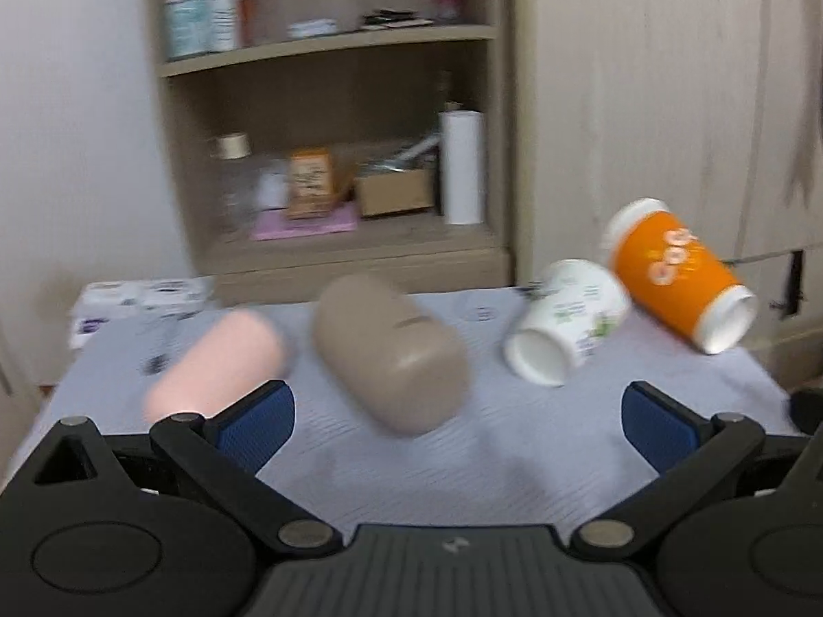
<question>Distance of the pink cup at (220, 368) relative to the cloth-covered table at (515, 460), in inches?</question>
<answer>7.7</answer>
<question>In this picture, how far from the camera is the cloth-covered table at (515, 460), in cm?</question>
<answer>29.7</answer>
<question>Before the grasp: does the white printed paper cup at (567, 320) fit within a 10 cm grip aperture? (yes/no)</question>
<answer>yes</answer>
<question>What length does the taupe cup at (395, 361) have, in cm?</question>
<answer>12.1</answer>
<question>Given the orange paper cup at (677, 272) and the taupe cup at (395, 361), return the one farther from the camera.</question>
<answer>orange paper cup</answer>
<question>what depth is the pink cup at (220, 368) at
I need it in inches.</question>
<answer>11.8</answer>
